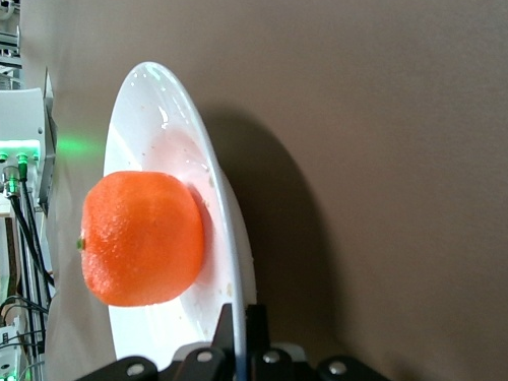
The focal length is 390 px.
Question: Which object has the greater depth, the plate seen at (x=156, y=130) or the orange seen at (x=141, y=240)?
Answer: plate

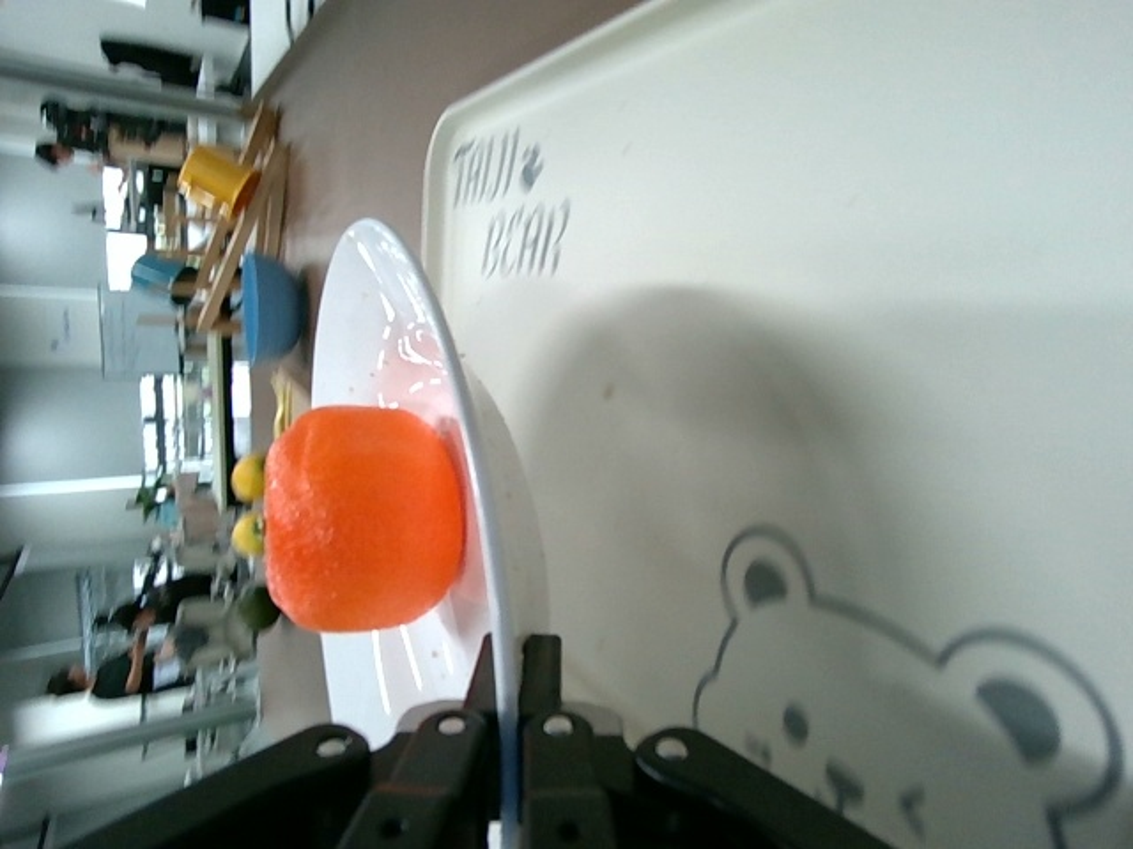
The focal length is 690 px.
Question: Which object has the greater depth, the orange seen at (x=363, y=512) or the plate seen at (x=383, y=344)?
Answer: plate

